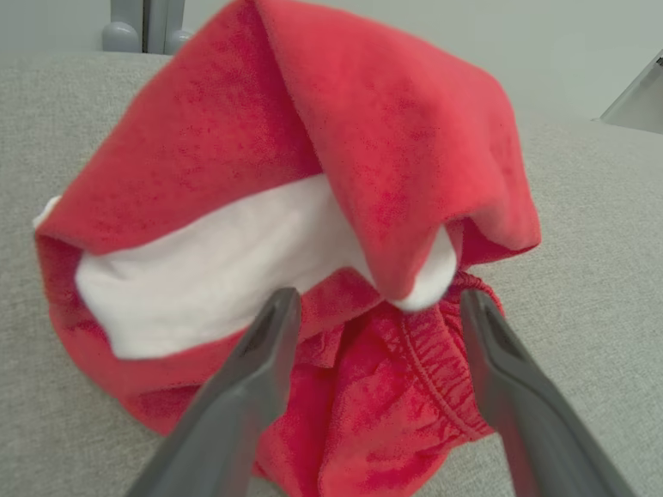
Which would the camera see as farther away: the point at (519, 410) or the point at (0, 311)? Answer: the point at (0, 311)
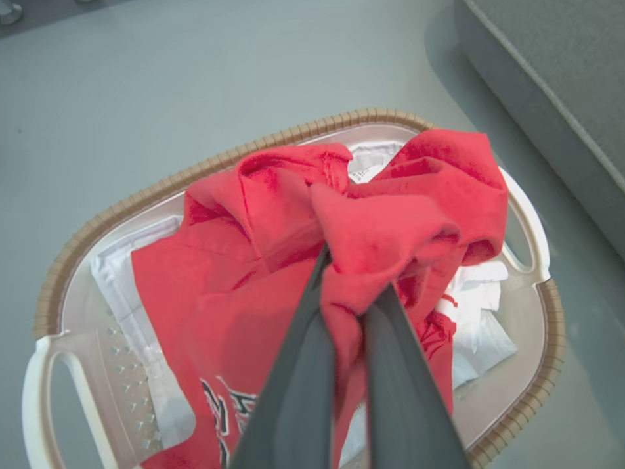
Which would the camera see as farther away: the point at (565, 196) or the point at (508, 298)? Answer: the point at (565, 196)
